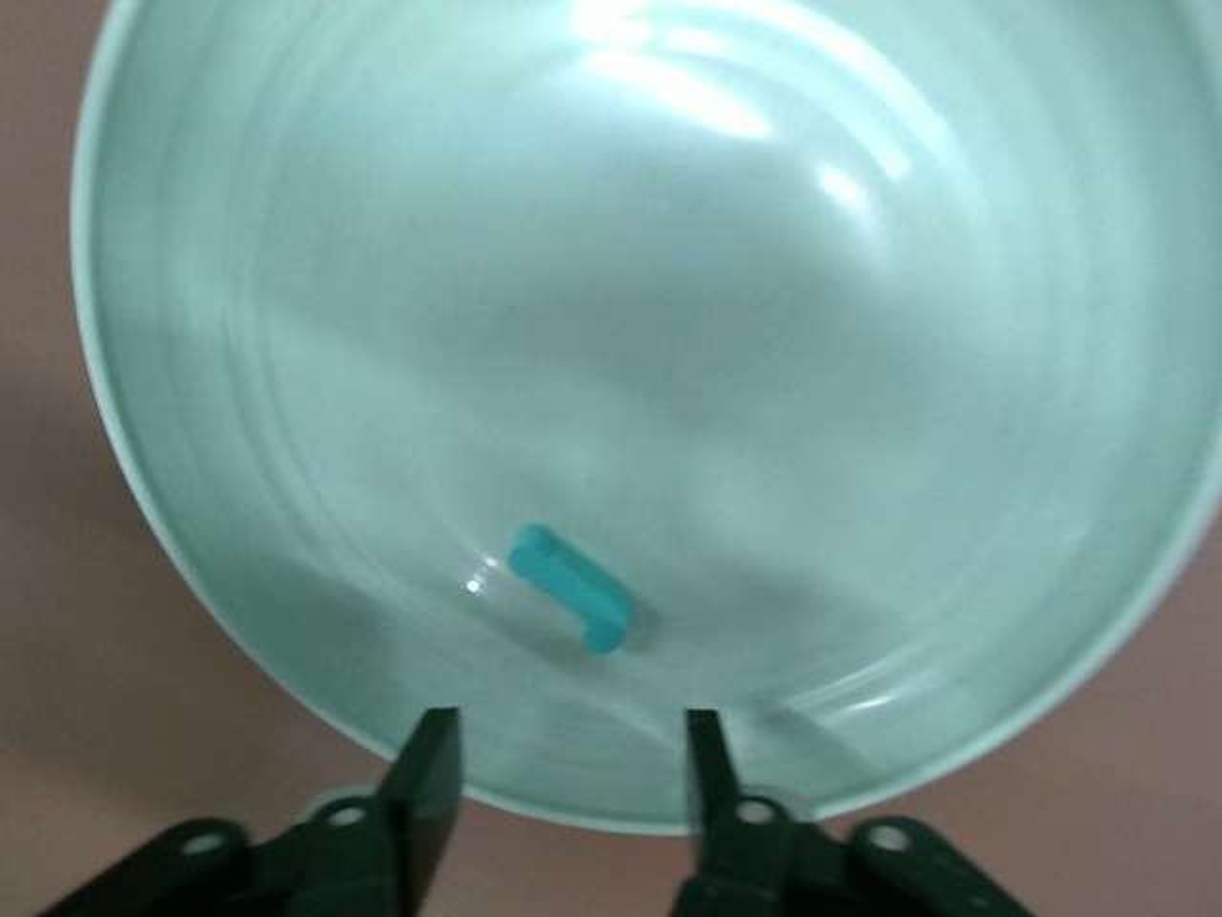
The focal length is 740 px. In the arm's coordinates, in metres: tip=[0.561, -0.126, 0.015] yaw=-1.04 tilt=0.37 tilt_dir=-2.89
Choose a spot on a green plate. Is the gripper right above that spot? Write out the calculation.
Green plate: at (816, 306)
Where the gripper would land: (574, 728)
Gap right in the image ≈ 0.048 m
Gap up in the image ≈ 0.094 m
Image right, in the arm's axes = (cos(yaw), sin(yaw)) = (cos(-1.04), sin(-1.04)) = (0.506, -0.862)
Image up, in the arm's axes = (-sin(yaw), cos(yaw)) = (0.862, 0.506)
Move = gap right * image right + gap up * image up = 0.048 * (0.506, -0.862) + 0.094 * (0.862, 0.506) = (0.105, 0.006) m
Goal = tip + move = (0.561, -0.126) + (0.105, 0.006) = (0.666, -0.120) m
Length of the move = sqrt(0.105^2 + 0.006^2) = 0.105 m
Lined up (within 0.02 m)? 0.105 >= 0.02, so no
